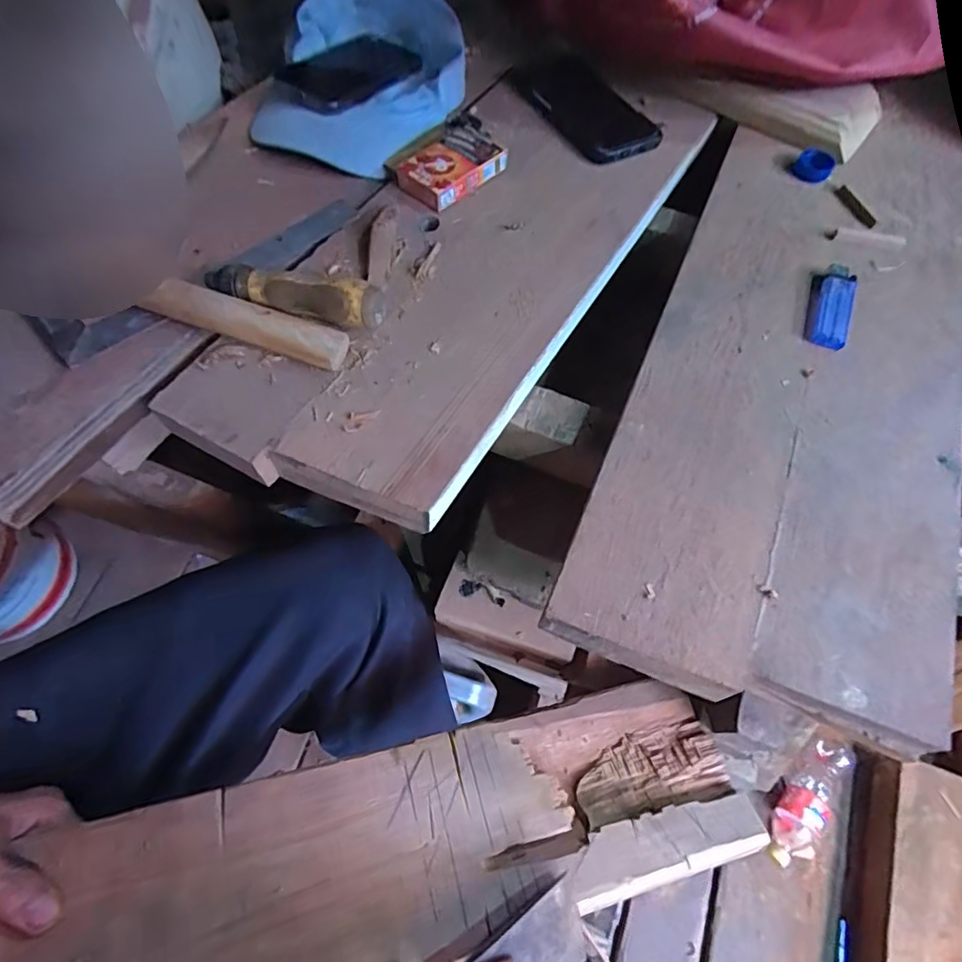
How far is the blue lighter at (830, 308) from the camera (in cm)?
41.9
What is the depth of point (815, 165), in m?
0.492
